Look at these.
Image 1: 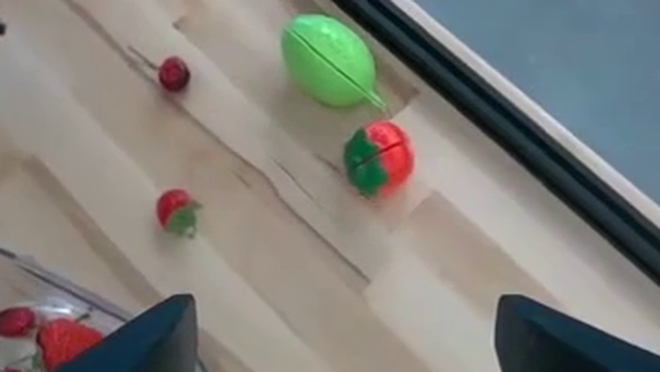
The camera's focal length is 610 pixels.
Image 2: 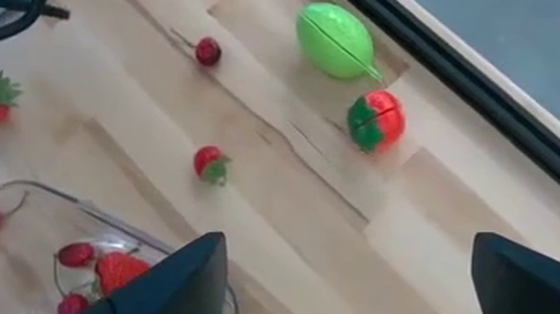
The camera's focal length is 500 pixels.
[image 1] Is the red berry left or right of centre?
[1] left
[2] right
1
